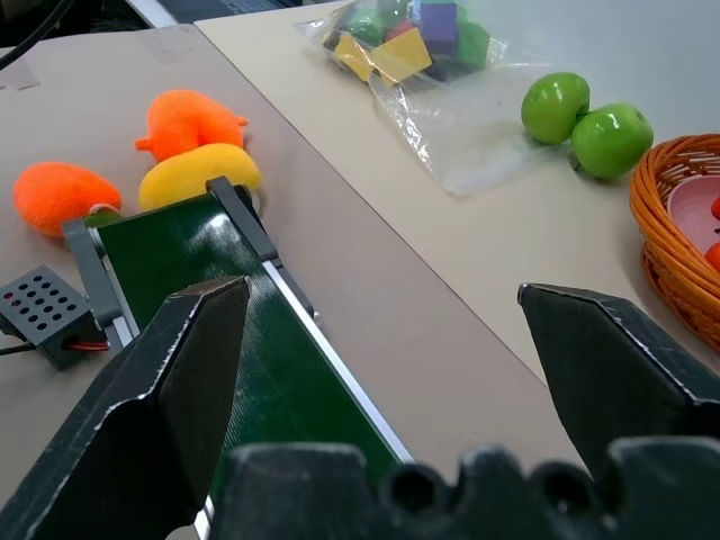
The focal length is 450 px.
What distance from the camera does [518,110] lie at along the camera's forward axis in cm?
52.3

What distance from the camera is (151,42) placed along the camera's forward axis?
1.877ft

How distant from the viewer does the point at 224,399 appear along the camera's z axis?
82 mm

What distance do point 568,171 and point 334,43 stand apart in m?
0.314

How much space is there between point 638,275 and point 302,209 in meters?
0.292

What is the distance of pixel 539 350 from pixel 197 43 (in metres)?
0.631

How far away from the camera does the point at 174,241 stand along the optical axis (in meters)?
0.276

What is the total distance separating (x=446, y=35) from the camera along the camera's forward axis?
533 mm

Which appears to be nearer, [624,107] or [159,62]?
[624,107]

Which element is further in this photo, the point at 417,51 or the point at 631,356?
the point at 417,51

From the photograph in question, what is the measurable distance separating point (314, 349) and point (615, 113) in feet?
1.278

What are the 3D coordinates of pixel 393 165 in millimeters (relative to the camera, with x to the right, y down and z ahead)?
(39, -103, 446)

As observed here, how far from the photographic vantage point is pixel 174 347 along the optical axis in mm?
64

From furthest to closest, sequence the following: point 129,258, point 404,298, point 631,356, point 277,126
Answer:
point 277,126 → point 404,298 → point 129,258 → point 631,356

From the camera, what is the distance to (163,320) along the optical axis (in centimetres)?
7.0

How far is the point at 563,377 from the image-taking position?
0.281 feet

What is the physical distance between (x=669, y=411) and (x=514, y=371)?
0.833 feet

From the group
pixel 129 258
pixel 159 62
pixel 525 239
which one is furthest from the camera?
pixel 159 62

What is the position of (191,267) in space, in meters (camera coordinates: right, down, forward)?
(-0.096, -0.001, 0.264)

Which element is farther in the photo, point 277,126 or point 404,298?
point 277,126

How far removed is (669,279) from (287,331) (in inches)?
10.97

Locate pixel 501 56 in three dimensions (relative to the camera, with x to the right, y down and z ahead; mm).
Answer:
(195, -282, 588)

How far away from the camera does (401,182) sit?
42.9cm
